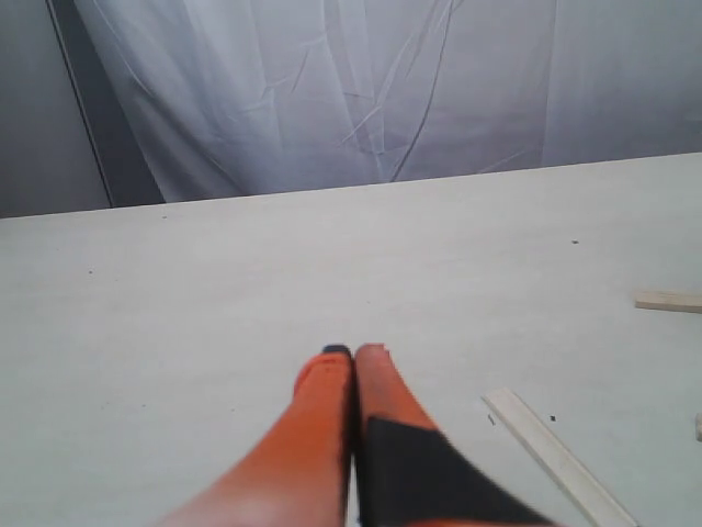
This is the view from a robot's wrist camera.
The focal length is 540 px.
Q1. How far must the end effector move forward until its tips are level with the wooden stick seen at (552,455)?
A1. 0.161 meters forward.

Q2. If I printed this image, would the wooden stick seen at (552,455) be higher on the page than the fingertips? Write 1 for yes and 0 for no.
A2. 0.

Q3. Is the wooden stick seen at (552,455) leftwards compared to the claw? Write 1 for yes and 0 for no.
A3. 0

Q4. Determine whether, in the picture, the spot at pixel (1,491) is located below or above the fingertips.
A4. Below.

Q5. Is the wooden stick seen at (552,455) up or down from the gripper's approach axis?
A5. Down.

